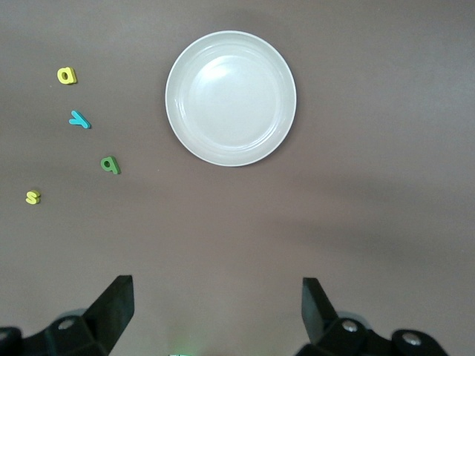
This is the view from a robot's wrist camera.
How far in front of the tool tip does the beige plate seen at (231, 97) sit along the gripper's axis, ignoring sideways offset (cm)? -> Around 30.6 centimeters forward.
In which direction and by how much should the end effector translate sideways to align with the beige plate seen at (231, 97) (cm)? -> Probably 0.1 centimeters to the right.
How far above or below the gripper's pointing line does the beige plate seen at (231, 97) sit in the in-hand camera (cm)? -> Go 15.3 centimeters up.
